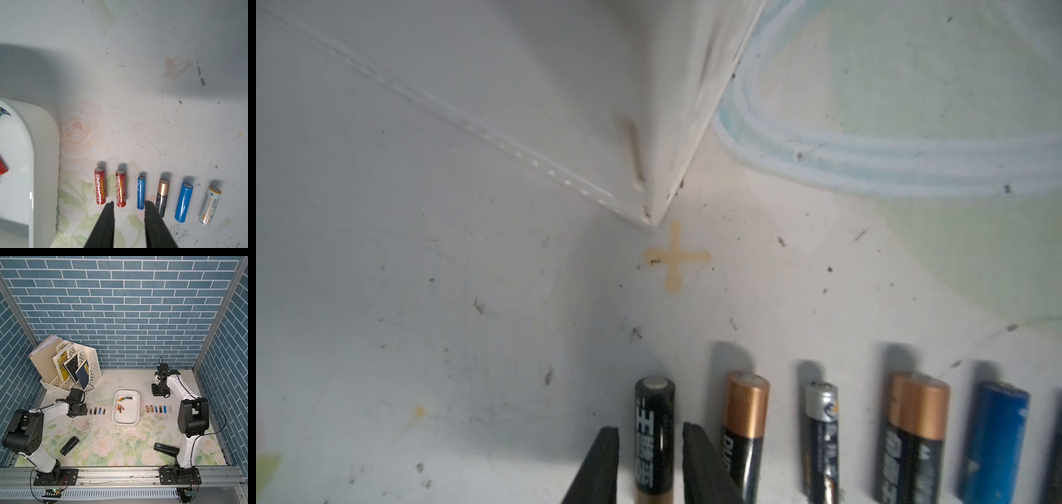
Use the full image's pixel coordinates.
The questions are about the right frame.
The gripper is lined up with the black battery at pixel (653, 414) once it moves 0.0 cm to the right and 0.5 cm up.
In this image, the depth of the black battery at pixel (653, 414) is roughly 9.2 cm.
